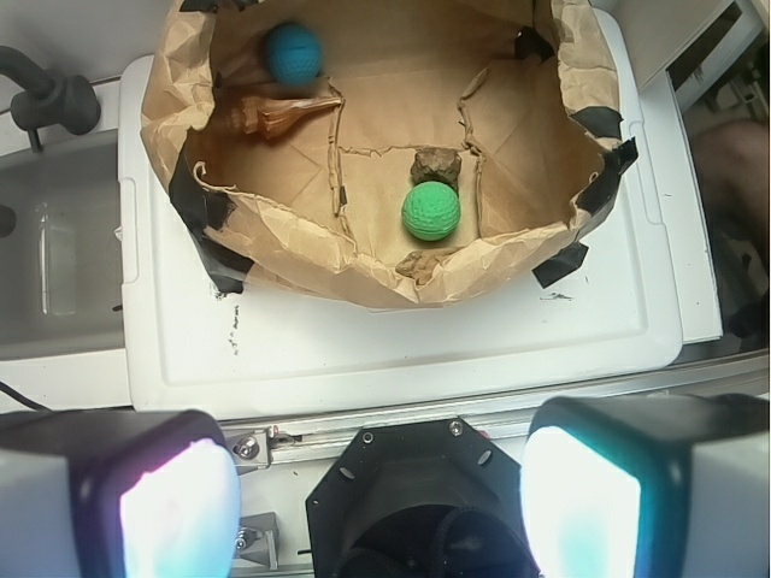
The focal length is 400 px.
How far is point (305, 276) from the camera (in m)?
0.19
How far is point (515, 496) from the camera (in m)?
0.26
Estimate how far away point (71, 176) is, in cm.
33.1
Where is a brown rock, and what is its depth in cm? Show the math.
Location: (435, 165)
Opposite edges: (412, 165), (461, 170)
Size in the image = √((461 - 412)² + (170 - 165)²) = 49 px
True size ≈ 3.6 cm
Distance = focal length · true size / size in the image = 400 · 3.6 / 49 = 29.4 cm
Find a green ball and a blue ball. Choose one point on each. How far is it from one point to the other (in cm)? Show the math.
Green ball: pixel (430, 211), depth ≈ 26.7 cm
Blue ball: pixel (293, 53), depth ≈ 27.3 cm
Offset across the image ≈ 14.9 cm
Depth offset = 27.3 - 26.7 = 0.6 cm
Straight-line distance = √(offset across the image² + depth offset²) = √(14.9² + 0.6²) = 14.9 cm
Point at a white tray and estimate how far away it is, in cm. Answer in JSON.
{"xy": [398, 337], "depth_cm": 29.6}
